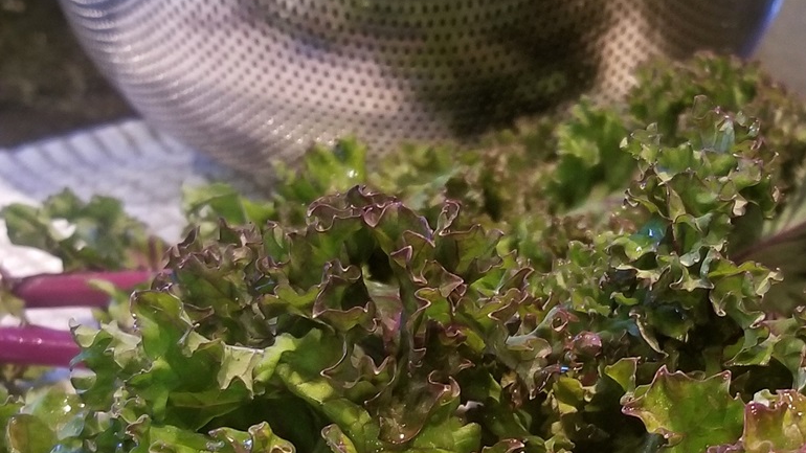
[request] gripper aperture needed for the pink kale stem located at column 74, row 288? In centimetres, please.
[reply] 1.0
[request] How much distance separates the camera from the pink kale stem located at column 74, row 288? In centimetres, please.
[reply] 41.0
